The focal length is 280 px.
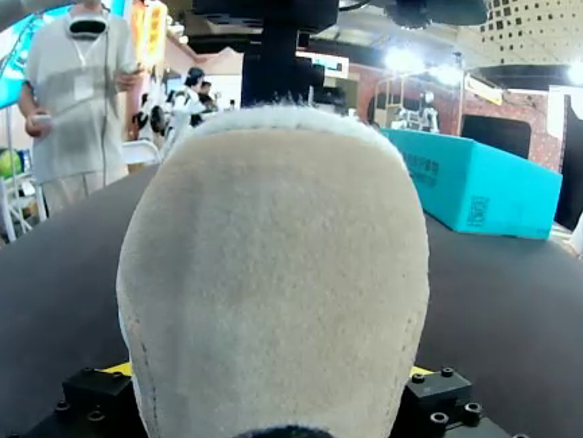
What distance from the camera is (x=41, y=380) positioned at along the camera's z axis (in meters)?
0.09

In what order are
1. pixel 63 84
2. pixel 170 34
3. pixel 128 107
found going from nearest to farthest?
pixel 63 84 → pixel 128 107 → pixel 170 34

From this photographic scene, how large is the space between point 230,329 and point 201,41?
7.22m

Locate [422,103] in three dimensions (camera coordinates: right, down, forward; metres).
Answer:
(2.134, -1.929, 4.014)

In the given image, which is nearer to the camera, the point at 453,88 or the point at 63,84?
the point at 63,84

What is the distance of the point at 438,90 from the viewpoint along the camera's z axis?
17.504 feet

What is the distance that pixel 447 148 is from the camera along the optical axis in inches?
15.80

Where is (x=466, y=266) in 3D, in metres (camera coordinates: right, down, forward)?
(0.199, 0.047, 0.273)

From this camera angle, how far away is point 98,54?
761 millimetres

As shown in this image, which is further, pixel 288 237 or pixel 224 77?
pixel 224 77

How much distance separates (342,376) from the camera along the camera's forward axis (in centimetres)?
5.2

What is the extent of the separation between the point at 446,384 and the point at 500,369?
119 millimetres

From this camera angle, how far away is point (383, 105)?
5.68 meters

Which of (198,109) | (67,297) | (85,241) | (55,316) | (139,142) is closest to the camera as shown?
(55,316)

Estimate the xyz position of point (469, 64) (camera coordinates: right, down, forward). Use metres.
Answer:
(4.090, -3.660, 4.841)

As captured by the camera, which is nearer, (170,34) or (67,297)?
(67,297)

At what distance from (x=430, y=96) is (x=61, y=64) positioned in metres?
4.69

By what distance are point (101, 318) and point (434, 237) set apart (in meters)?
0.38

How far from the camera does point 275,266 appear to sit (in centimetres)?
5.1

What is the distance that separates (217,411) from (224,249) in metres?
0.03

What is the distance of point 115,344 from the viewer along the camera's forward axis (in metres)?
0.14

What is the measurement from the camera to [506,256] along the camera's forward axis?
1.026 ft

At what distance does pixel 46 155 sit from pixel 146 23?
4598 millimetres
